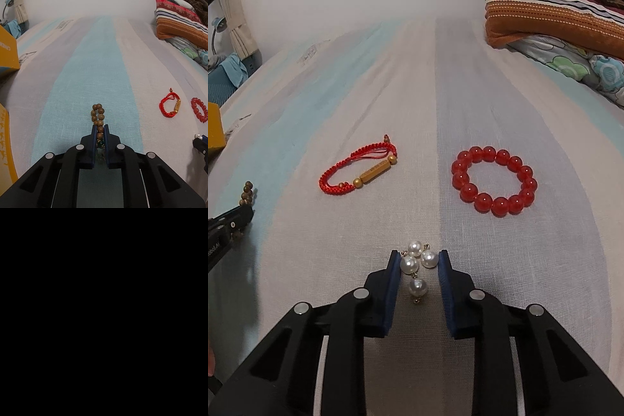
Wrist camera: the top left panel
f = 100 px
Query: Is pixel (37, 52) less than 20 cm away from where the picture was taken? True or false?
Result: false
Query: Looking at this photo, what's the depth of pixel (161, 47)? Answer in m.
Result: approx. 0.385 m
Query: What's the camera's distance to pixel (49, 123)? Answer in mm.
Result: approx. 125 mm
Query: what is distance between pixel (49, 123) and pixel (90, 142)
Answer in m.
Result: approx. 0.079 m
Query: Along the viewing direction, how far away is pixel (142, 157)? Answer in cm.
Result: approx. 6.8 cm
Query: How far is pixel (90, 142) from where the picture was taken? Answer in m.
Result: approx. 0.085 m
